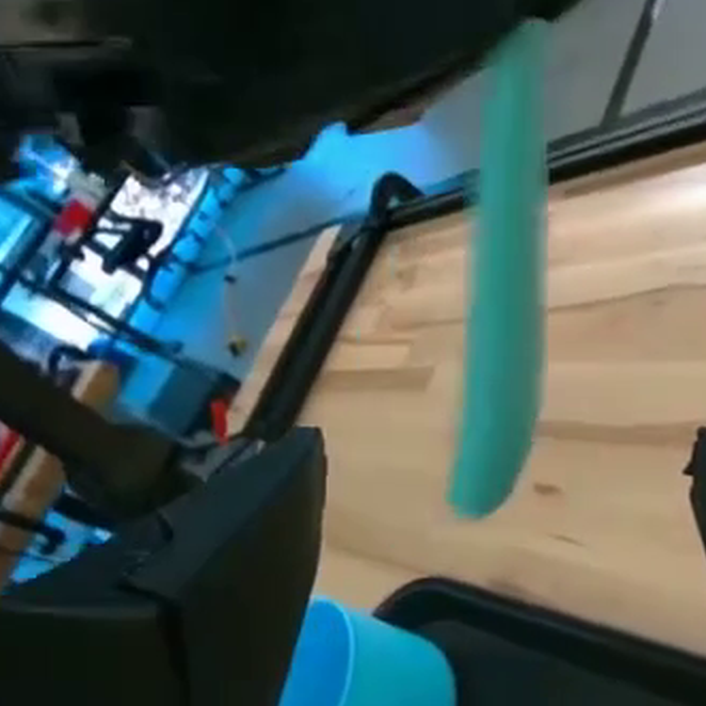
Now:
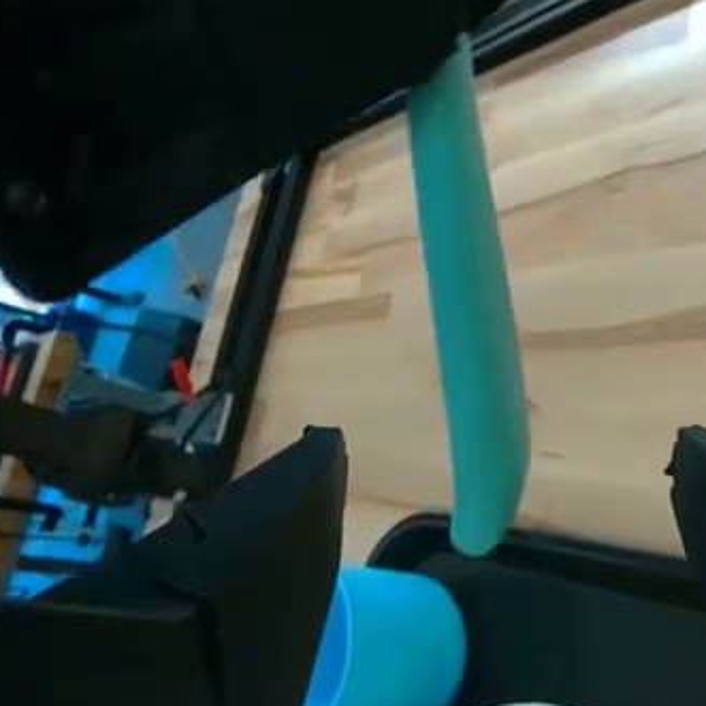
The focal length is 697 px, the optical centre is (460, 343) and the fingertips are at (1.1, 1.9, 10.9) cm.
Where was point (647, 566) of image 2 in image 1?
[643, 653]
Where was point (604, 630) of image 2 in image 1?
out of view
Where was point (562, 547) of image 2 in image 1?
[561, 625]
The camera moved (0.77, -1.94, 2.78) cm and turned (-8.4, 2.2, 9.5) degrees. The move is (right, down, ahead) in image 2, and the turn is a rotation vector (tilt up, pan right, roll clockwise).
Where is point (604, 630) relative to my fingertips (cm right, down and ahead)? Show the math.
Same point in image 1: out of view, so can't triangulate
Estimated depth ~ 33.8 cm
Right of the camera = (x - centre x) * depth / focal length = (604 - 460) * 33.8 / 697 = 7.0 cm
Down from the camera = (y - centre y) * depth / focal length = (630 - 343) * 33.8 / 697 = 13.9 cm
From the fingertips = (right, down, depth) - fingertips = (7.0, 13.9, 33.8) - (1.1, 1.9, 10.9) = (5.9, 12.0, 22.9) cm
If I closed now, would that point be between the fingertips? no
